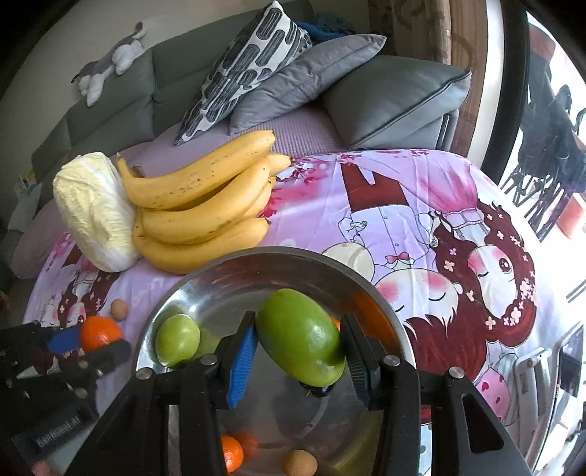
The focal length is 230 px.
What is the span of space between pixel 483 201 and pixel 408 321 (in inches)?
9.32

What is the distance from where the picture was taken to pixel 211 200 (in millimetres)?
220

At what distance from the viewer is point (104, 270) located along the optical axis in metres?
0.239

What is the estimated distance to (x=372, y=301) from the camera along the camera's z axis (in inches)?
6.56

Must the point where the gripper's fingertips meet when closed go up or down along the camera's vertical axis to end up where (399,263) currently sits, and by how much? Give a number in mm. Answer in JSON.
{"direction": "up", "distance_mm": 30}

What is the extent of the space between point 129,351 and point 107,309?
0.590 feet

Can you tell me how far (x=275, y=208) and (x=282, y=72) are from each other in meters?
0.362

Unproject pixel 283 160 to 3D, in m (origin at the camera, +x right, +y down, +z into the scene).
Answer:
(-0.018, -0.123, 0.269)

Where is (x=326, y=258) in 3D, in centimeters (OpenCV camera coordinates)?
(2.5, 0.1, 19.2)

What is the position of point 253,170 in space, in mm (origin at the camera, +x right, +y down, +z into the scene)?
(-47, -96, 231)

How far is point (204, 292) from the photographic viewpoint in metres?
0.208

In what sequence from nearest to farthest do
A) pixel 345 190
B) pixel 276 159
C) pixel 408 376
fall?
1. pixel 408 376
2. pixel 276 159
3. pixel 345 190

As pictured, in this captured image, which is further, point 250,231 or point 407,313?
point 250,231

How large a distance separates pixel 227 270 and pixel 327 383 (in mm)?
145

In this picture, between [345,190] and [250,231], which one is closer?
[250,231]

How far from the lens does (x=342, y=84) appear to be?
1.245 ft

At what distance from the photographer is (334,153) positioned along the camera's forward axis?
37.3 centimetres

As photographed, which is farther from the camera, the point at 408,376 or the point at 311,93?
the point at 311,93

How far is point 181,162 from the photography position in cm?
42.7

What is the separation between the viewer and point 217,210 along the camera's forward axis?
8.53 inches

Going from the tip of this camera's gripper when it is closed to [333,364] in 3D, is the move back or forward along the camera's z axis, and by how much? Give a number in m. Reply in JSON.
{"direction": "back", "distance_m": 0.031}

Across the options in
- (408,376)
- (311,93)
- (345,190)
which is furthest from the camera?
(311,93)

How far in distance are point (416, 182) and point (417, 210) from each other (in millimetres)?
65

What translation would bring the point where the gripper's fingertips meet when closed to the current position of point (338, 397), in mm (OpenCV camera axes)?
(32, 74, 23)

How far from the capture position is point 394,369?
0.233ft

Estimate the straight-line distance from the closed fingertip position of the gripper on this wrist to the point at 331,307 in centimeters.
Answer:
7.2

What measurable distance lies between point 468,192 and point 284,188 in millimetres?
285
